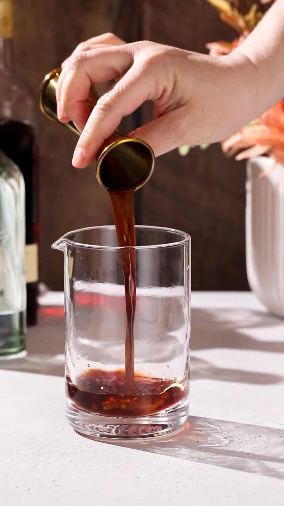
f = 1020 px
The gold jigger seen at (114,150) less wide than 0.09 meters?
yes
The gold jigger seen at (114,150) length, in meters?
Best guess, 0.108 meters.
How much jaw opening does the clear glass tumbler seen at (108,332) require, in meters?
0.088 meters, roughly.
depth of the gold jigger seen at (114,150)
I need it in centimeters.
The depth is 75.6 centimeters.
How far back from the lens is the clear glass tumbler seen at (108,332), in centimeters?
72.2 centimeters, roughly.
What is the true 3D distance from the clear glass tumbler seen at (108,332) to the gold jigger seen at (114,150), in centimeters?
Best guess: 13.7 centimeters.
